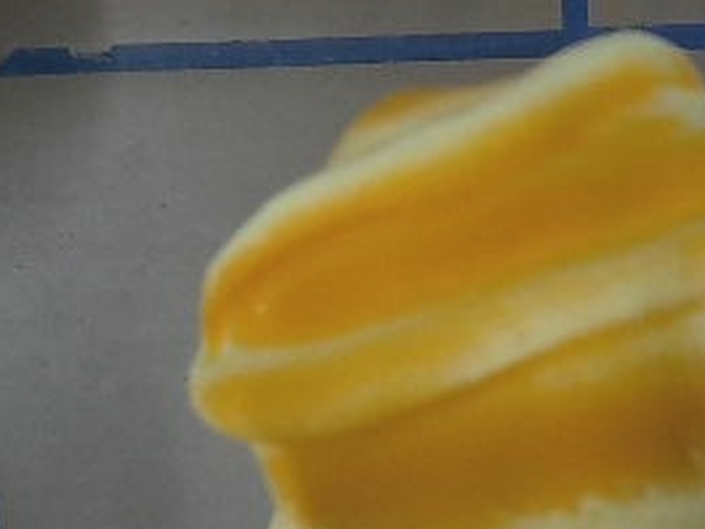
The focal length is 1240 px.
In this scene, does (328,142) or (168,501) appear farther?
(168,501)

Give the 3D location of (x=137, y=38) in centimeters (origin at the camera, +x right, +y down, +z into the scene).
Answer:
(-7.9, -8.4, 47.8)

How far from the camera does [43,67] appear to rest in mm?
483

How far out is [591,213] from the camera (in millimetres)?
113

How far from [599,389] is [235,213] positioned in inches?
15.18

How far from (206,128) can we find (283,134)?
2.9 cm

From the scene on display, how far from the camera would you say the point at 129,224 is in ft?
1.619

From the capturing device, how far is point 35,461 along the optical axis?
20.36 inches

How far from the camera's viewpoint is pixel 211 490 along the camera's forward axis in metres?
0.515

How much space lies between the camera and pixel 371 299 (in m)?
0.116

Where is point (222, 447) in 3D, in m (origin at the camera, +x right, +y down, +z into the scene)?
(-0.052, 0.075, 0.510)

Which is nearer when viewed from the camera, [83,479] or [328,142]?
[328,142]

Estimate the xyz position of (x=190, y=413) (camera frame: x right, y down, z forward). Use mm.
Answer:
(-65, 60, 508)

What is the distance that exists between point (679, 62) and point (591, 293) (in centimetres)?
2.6

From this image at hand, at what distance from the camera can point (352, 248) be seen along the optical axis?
118 millimetres

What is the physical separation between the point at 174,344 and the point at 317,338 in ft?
1.286

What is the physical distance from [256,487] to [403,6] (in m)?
0.202

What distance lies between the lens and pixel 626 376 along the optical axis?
0.111 m

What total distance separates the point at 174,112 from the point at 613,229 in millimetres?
386

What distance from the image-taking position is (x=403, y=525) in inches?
4.53
